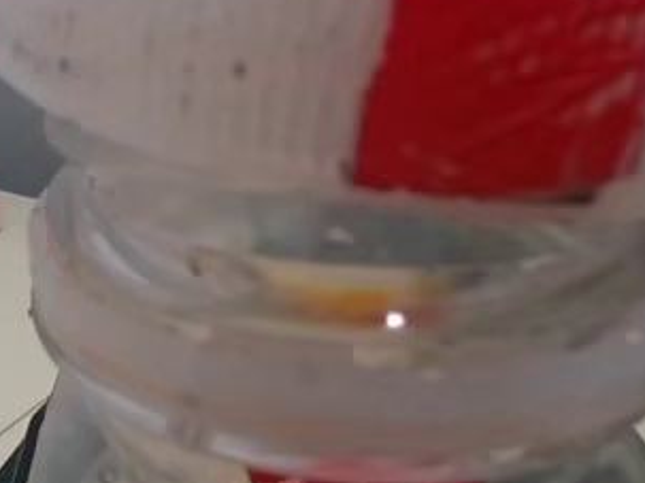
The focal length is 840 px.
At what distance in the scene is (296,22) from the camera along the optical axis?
0.222 ft

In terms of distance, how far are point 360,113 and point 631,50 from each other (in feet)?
0.068

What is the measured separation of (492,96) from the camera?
69mm

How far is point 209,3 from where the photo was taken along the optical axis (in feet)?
0.221

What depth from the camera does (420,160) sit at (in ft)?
0.233

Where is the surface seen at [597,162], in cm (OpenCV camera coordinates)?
(2.2, -0.6, 7.2)

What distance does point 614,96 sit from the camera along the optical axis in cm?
7.0

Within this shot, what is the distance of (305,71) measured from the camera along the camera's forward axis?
69mm

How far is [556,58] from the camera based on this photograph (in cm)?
6.8

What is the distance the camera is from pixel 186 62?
7.1 cm

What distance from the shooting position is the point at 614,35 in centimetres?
6.7

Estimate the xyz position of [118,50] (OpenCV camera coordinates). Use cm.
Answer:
(-1.8, -1.7, 7.3)

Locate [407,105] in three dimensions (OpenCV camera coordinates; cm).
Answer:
(0.7, -1.1, 6.8)
